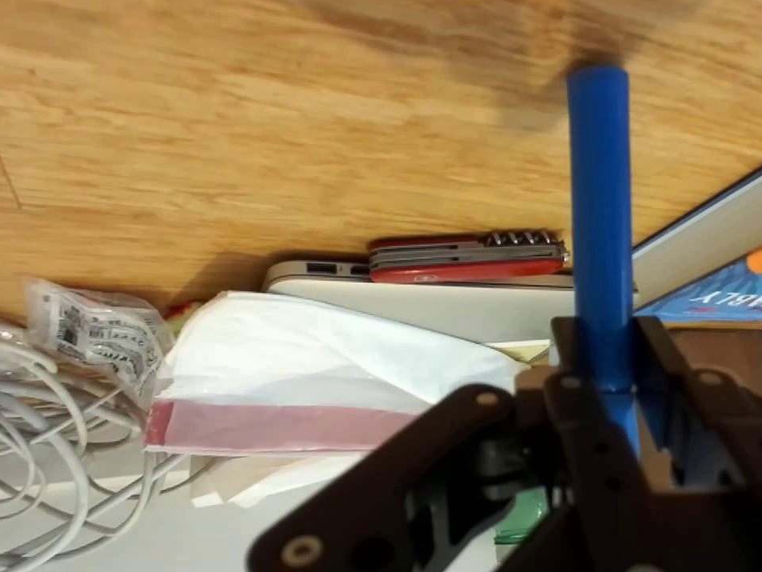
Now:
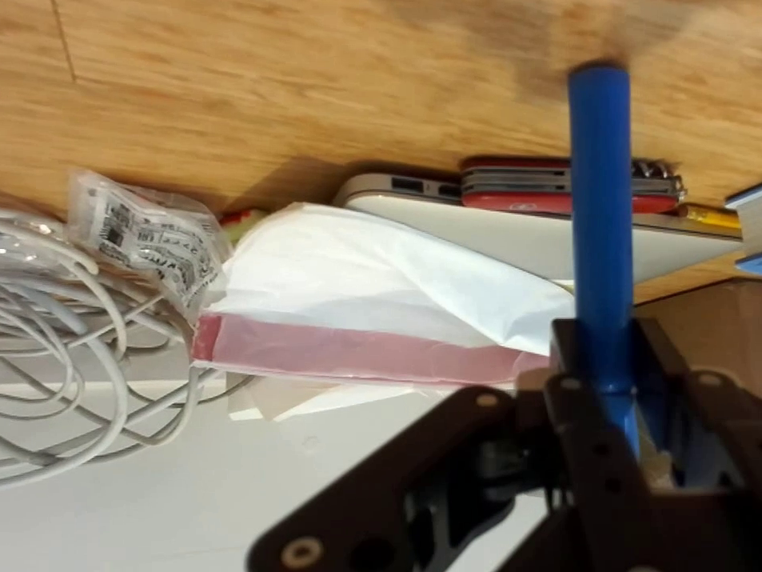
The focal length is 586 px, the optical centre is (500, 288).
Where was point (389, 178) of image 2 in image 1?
[305, 263]
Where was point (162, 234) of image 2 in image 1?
[111, 330]
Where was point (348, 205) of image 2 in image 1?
[270, 289]
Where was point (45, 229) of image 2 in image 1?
[7, 334]
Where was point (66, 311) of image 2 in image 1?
[30, 411]
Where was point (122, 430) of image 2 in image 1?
[85, 523]
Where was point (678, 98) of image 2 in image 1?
[532, 177]
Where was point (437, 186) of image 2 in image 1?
[349, 267]
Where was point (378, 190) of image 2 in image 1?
[295, 274]
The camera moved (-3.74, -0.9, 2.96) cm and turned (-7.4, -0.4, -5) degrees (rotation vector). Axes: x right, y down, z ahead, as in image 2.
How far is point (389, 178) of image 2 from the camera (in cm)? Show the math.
Same point in image 1: (305, 263)
Lens distortion: small
Without the rotation = (305, 263) rotated by (7.4, 0.4, 5) degrees = (313, 169)
Shift in x = 313 − 389 = -76 px
Pixels from centre = 313 − 500 = -187 px
Depth = (focal length × move right − pixels from centre × move ahead) / shift = (586 × (-3.74) − (-187) × 2.96) / (-76) = (-2191.64 − (-553.52)) / (-76) = -1638.12 / (-76) = 21.6 cm
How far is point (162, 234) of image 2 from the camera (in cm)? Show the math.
Same point in image 1: (111, 330)
Lens distortion: small
Without the rotation = (111, 330) rotated by (7.4, 0.4, 5) degrees = (117, 220)
Shift in x = 117 − 162 = -45 px
Pixels from centre = 117 − 500 = -383 px
Depth = (focal length × move right − pixels from centre × move ahead) / shift = (586 × (-3.74) − (-383) × 2.96) / (-45) = (-2191.64 − (-1133.68)) / (-45) = -1057.96 / (-45) = 23.5 cm
